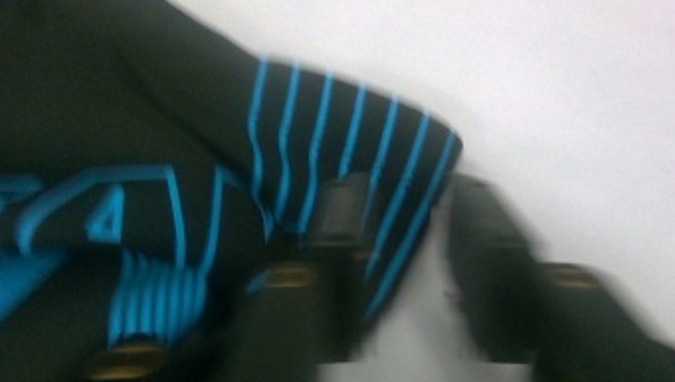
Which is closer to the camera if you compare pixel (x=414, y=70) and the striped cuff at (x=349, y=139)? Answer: striped cuff at (x=349, y=139)
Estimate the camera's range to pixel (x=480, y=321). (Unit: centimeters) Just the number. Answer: 7.9
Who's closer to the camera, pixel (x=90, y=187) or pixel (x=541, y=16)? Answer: pixel (x=90, y=187)
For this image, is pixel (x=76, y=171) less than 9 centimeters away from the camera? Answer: No
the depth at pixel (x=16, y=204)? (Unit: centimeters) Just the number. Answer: 11.7
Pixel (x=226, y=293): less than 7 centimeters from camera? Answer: No
